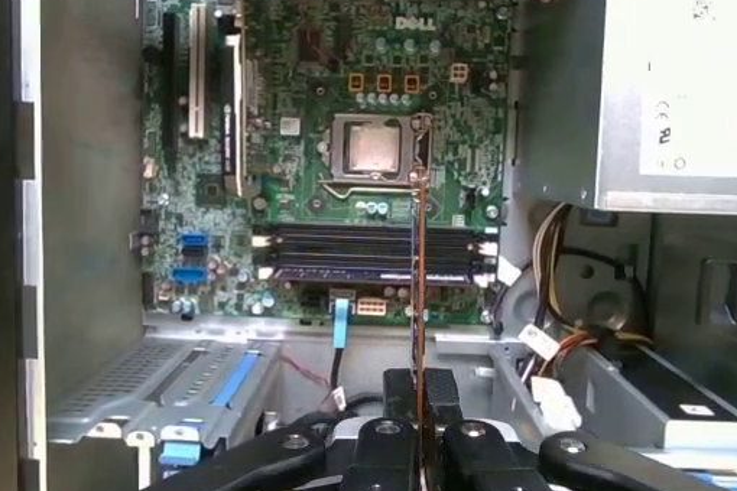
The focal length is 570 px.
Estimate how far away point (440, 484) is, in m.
0.117
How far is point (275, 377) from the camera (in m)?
0.386
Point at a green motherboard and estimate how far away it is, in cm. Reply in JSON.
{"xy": [301, 93], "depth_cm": 38.2}
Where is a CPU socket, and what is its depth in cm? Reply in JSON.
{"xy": [375, 150], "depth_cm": 37.9}
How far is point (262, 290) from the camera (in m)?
0.393
